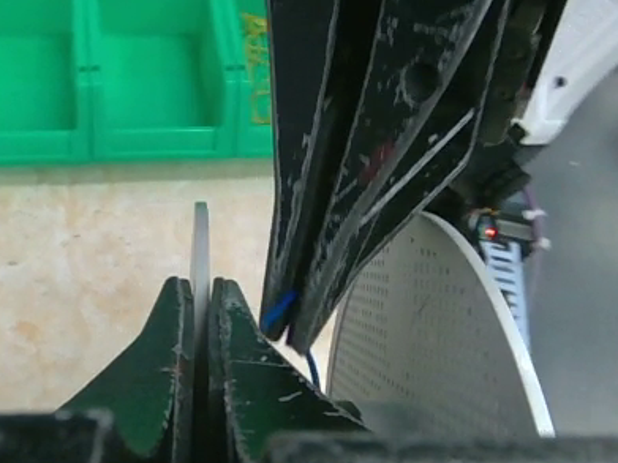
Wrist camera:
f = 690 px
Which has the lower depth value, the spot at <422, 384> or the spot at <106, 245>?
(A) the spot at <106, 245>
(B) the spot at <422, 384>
B
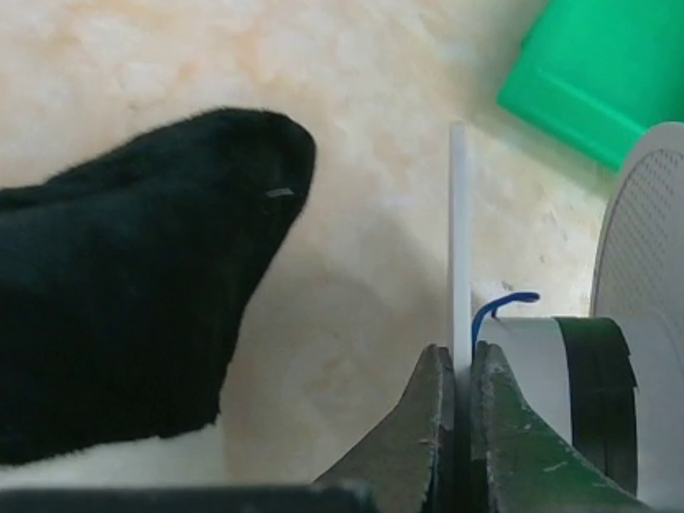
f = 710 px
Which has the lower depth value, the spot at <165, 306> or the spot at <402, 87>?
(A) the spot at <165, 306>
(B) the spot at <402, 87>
A
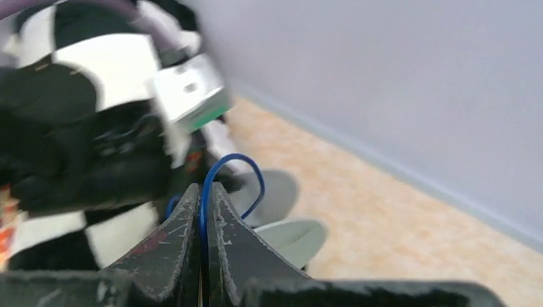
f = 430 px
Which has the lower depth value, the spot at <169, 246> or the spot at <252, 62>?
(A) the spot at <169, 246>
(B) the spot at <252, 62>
A
